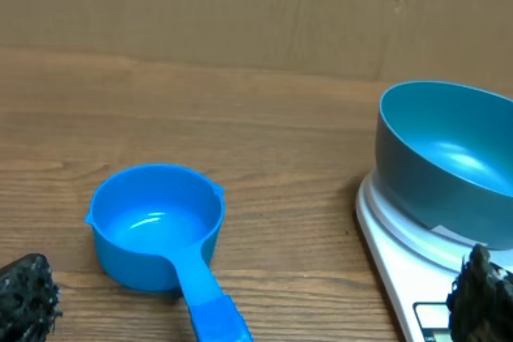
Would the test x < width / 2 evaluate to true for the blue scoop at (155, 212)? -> yes
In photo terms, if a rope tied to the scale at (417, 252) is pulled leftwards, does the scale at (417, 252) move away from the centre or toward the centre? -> toward the centre
